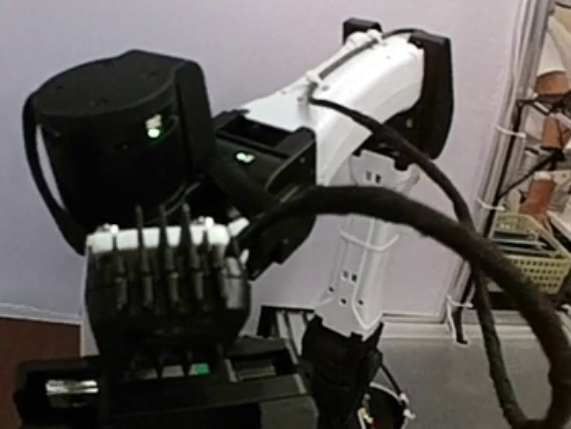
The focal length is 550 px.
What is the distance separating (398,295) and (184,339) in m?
0.766

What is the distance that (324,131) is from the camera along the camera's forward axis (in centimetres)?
32.6

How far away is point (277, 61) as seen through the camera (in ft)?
2.254

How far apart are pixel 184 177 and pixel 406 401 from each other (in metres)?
0.568

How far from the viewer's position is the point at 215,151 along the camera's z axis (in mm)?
246

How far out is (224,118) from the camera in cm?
32.1

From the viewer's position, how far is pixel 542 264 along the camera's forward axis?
1.000 metres

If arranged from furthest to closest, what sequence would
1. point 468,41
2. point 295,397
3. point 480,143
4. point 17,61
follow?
point 480,143 → point 468,41 → point 17,61 → point 295,397

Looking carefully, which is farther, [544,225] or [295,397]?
[544,225]

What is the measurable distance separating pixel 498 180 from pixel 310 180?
1.823ft

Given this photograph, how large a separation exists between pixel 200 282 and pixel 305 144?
196 millimetres

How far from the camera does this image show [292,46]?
681 millimetres

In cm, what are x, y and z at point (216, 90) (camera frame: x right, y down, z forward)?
(-8.7, -15.9, 69.4)

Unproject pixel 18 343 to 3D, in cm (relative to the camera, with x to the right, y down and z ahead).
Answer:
(-36.0, 17.6, 67.3)

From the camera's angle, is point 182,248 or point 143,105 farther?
point 143,105

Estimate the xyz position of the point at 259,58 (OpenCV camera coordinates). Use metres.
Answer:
(-0.031, -0.199, 0.683)

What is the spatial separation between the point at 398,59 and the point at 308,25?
11.69 inches

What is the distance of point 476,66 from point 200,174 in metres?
0.597

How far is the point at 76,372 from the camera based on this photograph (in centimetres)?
16.9

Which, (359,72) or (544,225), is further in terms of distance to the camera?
(544,225)

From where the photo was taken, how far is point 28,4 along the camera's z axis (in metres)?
0.614

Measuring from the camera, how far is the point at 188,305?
114 millimetres

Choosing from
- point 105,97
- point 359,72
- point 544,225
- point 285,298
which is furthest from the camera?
point 544,225
